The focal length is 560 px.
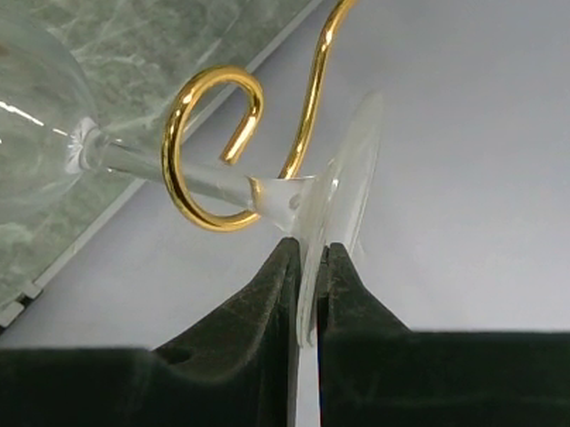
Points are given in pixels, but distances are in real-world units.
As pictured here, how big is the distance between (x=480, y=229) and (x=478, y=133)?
0.093 metres

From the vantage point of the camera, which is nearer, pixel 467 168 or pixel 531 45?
pixel 467 168

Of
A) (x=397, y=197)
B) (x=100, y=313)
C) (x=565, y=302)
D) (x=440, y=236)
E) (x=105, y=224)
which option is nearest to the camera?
(x=565, y=302)

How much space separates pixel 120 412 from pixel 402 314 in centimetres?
37.7

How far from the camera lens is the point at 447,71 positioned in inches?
19.69

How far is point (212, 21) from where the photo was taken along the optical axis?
0.477 m

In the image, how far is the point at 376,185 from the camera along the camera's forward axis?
1.509ft

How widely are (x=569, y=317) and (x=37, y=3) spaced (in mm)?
409

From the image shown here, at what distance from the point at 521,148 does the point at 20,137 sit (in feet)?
1.247

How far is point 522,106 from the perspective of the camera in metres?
0.453

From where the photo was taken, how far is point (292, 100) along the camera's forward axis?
0.540m

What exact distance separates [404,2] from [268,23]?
0.156 meters

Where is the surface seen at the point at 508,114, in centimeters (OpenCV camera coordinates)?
(19.0, -8.4, 45.3)

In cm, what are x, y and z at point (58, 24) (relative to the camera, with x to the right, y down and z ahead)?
(-15.6, -13.1, 38.9)

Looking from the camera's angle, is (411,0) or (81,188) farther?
(411,0)

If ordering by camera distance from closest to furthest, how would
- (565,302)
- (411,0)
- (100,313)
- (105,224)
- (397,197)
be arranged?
(565,302) < (397,197) < (100,313) < (105,224) < (411,0)

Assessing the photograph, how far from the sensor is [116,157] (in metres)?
0.185

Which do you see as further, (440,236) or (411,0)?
(411,0)

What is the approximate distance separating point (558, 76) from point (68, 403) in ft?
1.664

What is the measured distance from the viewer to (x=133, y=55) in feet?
1.440

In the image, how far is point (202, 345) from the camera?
0.280ft

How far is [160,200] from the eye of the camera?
526 millimetres

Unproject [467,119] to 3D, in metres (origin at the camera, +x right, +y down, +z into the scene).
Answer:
(0.158, -0.082, 0.464)
